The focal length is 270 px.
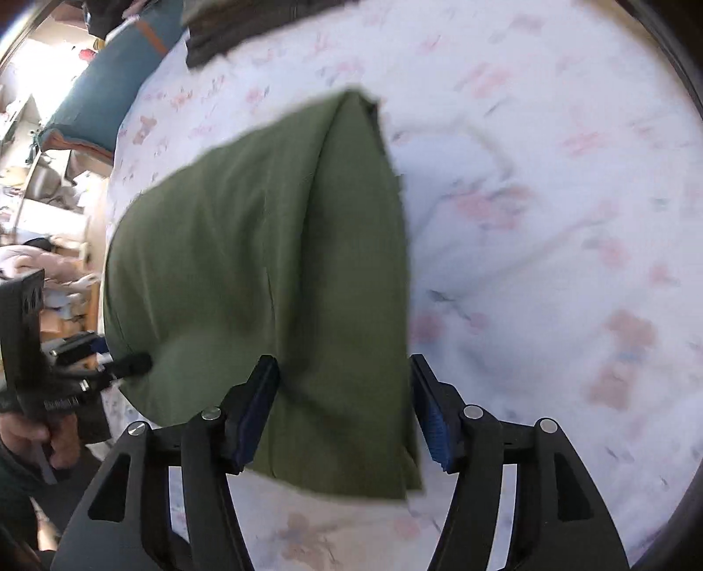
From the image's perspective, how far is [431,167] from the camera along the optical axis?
0.17 meters

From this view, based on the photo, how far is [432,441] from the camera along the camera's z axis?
7.7cm

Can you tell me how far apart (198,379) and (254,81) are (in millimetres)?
341

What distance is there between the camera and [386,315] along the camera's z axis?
10.5cm

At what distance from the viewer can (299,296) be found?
11.5 centimetres

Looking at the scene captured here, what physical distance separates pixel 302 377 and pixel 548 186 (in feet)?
0.62

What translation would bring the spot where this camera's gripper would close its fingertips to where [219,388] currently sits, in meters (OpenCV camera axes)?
(-0.075, 0.021, 0.017)

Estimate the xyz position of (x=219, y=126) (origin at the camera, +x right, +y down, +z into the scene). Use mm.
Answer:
(-149, -204, 261)

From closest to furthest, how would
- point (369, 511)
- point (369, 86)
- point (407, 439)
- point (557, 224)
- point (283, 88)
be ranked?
point (407, 439), point (557, 224), point (369, 511), point (369, 86), point (283, 88)

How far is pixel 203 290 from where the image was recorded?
6.01 inches

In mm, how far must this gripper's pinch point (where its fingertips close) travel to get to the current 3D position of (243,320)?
64

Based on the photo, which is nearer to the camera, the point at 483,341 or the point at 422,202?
the point at 483,341

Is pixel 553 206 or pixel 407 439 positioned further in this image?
pixel 553 206

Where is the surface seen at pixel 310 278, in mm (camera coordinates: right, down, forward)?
(-13, -6, 115)

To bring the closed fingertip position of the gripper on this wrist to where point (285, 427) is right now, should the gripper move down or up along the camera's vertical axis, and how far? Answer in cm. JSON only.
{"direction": "down", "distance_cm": 2.6}

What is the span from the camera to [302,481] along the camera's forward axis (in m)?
0.11

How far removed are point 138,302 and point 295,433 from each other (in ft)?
0.56

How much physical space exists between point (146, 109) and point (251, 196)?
0.51m

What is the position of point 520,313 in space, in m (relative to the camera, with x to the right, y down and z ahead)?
(0.106, 0.012, 0.134)

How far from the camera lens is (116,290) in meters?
0.18

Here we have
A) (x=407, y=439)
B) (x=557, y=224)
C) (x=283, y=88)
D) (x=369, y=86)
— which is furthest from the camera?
(x=283, y=88)

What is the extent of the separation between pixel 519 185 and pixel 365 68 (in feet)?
0.60

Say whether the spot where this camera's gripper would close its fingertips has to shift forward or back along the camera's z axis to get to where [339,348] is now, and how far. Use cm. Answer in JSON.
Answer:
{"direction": "back", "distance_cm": 2.0}

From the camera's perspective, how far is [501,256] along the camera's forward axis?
0.467ft

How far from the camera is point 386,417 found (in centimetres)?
10.0

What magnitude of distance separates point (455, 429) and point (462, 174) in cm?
15.6
